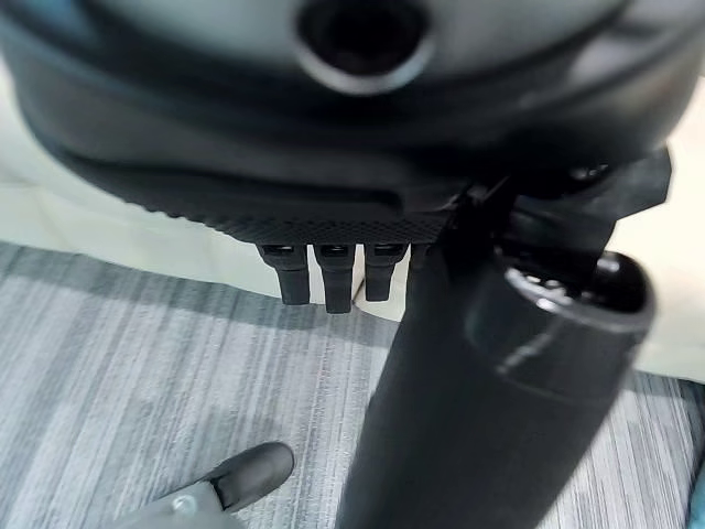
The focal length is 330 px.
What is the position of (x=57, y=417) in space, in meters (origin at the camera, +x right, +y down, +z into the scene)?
(-0.489, 0.220, 0.522)

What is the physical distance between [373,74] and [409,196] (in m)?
0.02

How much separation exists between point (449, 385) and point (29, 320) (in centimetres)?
79.1

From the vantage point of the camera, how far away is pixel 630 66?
1.83 inches

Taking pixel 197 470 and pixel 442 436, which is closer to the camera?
pixel 442 436

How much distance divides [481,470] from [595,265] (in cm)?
4.6

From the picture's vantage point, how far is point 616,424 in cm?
78.6

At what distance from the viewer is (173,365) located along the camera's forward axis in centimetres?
58.4

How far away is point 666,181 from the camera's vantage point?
0.199 feet

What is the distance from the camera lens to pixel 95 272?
624 mm

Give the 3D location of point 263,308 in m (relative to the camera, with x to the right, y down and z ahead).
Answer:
(-0.205, 0.060, 0.653)

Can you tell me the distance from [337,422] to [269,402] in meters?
0.12

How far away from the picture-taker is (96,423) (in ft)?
1.73

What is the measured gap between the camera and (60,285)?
605 millimetres

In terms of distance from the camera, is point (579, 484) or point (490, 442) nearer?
point (490, 442)

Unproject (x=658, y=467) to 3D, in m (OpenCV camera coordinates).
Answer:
(0.675, 0.443, 0.769)

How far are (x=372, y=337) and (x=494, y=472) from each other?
2.006ft

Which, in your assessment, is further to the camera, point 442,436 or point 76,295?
point 76,295

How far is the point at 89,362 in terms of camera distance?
22.18 inches

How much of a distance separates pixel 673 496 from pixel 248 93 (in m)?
1.13

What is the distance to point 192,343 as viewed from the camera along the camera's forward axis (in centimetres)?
60.4
